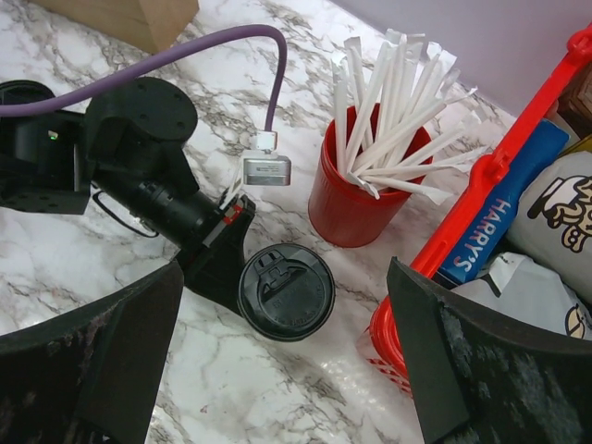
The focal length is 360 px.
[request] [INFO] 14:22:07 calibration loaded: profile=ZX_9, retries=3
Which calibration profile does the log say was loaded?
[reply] ZX_9
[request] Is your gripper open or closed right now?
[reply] My gripper is open, with its two fingers spread wide apart.
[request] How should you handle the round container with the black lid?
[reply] Grip it gently around the sides and keep it upright, in case there is liquid inside.
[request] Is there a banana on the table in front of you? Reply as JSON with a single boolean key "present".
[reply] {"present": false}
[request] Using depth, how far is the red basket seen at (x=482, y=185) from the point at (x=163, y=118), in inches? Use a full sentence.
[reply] The straight-line distance between the red basket seen at (x=482, y=185) and the point at (x=163, y=118) is 9.1 inches.
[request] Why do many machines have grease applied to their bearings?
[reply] Grease reduces friction and wear between the moving parts, so the bearings last longer.
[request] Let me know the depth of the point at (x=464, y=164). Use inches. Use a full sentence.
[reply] The distance between the lens and the point at (x=464, y=164) is 11.3 inches.
